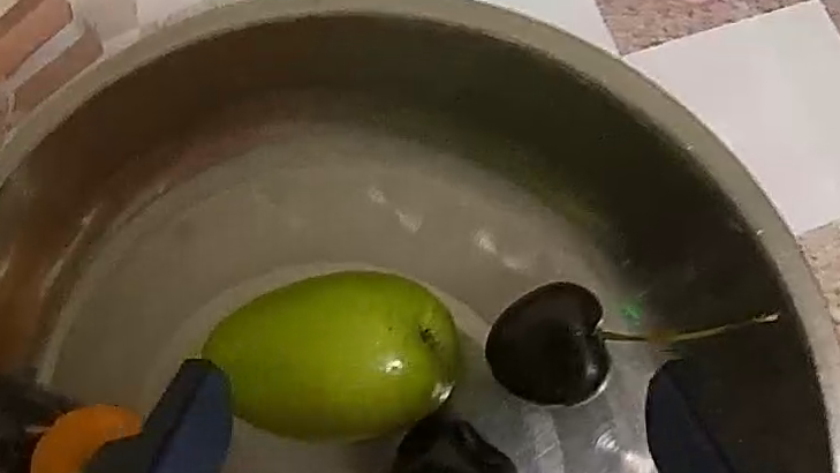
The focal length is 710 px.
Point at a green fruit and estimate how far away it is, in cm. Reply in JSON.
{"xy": [350, 354], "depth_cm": 13.6}
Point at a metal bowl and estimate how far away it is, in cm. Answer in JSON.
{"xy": [459, 147], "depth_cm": 17.5}
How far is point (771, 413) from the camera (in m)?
0.135
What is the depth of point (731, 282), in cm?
14.2
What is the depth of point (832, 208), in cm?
16.4
